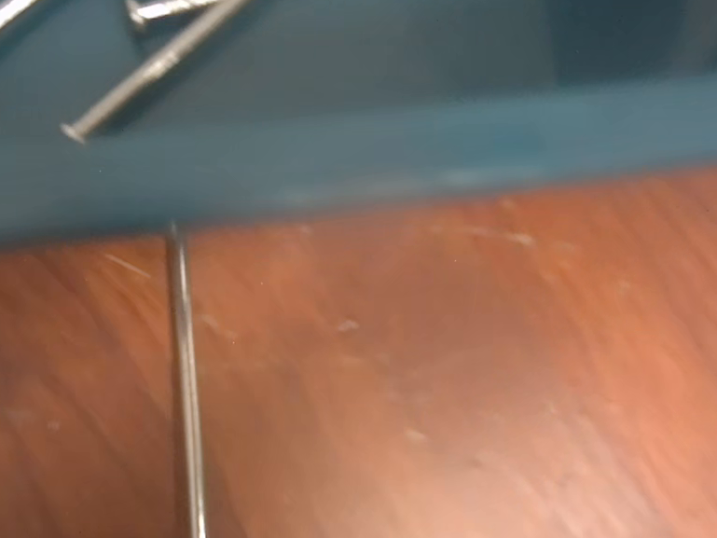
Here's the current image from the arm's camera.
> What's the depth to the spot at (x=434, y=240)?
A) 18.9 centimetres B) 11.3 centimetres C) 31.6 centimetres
B
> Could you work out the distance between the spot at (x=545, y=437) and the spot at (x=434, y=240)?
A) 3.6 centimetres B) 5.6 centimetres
A
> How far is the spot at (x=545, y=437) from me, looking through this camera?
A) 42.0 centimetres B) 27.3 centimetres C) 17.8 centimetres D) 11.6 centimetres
D
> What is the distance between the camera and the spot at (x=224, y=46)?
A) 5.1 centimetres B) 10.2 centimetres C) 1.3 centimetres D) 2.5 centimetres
B
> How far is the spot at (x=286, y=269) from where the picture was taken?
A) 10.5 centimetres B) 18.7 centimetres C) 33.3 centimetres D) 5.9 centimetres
A
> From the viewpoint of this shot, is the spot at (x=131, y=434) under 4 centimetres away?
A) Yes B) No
B
